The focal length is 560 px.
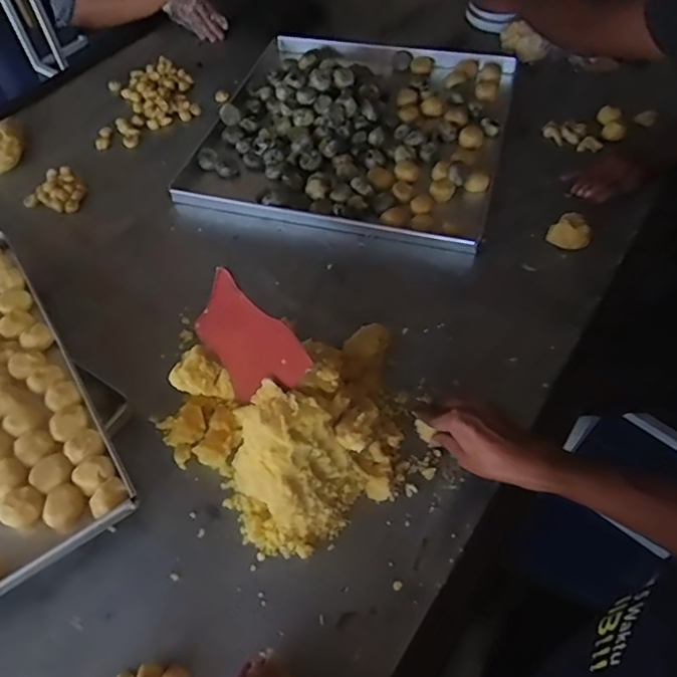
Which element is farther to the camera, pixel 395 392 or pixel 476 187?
pixel 476 187

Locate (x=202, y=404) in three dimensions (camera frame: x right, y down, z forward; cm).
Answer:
(-16.4, 7.9, 67.3)

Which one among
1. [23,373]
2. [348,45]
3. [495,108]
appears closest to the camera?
[23,373]

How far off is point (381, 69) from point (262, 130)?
0.315m

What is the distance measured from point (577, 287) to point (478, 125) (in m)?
0.364

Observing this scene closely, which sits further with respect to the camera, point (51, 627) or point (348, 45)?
point (348, 45)

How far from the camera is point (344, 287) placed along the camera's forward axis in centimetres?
80.1

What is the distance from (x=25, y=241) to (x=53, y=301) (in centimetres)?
14.7

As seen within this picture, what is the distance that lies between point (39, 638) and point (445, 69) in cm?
111.7

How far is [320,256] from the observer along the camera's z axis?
2.720 ft

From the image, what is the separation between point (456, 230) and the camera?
32.24 inches

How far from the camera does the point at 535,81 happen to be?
1.040m

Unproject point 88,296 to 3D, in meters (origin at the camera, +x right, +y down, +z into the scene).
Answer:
(-0.373, -0.062, 0.833)

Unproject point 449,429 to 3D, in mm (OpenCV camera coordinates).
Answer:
(115, 94, 576)

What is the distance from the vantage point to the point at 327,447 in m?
0.584

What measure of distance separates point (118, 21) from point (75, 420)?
43.45 inches

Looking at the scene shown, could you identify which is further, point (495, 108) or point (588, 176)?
point (495, 108)

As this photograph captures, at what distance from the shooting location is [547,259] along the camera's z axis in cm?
79.1

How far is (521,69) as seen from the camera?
1033 mm

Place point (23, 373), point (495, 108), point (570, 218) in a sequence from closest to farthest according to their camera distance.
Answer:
point (23, 373) < point (570, 218) < point (495, 108)

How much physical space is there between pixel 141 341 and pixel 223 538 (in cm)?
30.6

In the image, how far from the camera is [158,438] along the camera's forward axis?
0.662 meters

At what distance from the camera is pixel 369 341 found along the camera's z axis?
0.694 m
